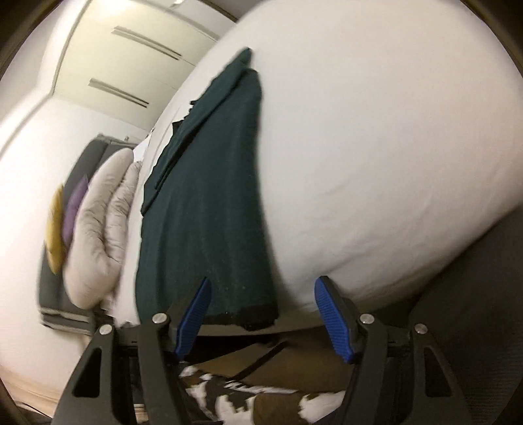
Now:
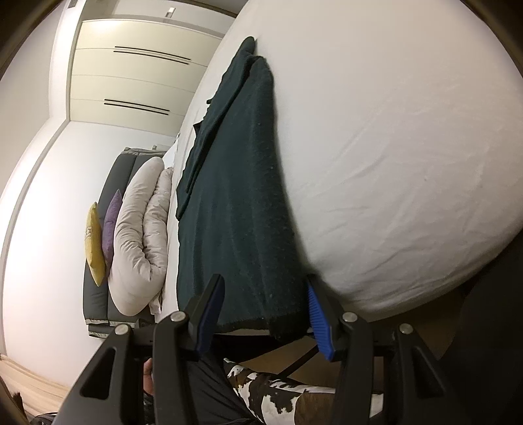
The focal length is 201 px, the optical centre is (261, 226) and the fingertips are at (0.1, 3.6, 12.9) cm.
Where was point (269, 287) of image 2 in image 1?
[242, 281]
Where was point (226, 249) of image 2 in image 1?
[193, 247]
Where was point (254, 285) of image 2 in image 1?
[221, 281]
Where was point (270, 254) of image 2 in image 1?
[244, 252]
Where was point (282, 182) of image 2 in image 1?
[258, 190]
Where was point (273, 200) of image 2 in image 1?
[249, 205]
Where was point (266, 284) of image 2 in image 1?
[239, 278]
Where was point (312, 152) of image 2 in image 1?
[290, 167]
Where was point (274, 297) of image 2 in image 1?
[246, 290]
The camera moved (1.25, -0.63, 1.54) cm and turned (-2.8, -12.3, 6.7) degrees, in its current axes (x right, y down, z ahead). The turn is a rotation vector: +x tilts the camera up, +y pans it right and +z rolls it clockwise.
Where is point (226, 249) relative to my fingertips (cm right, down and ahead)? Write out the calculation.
Match in image 1: (193, 247)
Lens distortion: too large to triangulate
Depth ~ 21.5 cm
Right of the camera ~ -3.9 cm
Down from the camera ~ 2.5 cm
Offset = (right, down, depth) - fingertips = (-3.9, 2.5, 21.5) - (0.1, 3.6, 12.9) = (-4.0, -1.1, 8.6) cm
Between the fingers? no
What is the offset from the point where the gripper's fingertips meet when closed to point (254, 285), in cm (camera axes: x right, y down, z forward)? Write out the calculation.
Match in image 1: (221, 281)
Lens distortion: too large to triangulate
Depth ~ 14.8 cm
Right of the camera ~ -0.5 cm
Down from the camera ~ 4.5 cm
Offset = (right, down, depth) - fingertips = (-0.5, 4.5, 14.8) - (0.1, 3.6, 12.9) = (-0.6, 0.9, 1.9) cm
Between the fingers? no
